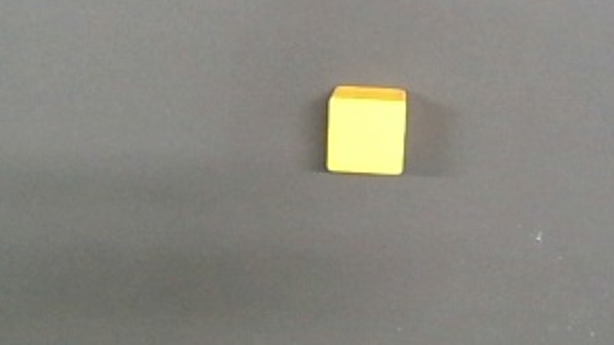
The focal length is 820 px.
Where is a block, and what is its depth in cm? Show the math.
Location: (362, 131)
Edges: (324, 130), (408, 130)
Span in the image = 408 - 324 = 84 px
True span ~ 5.5 cm
Depth = focal length * true span / span in the image = 820 * 5.5 / 84 = 53.7 cm
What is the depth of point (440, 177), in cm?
59.8
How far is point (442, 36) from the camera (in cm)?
58.0
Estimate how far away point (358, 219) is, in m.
0.605
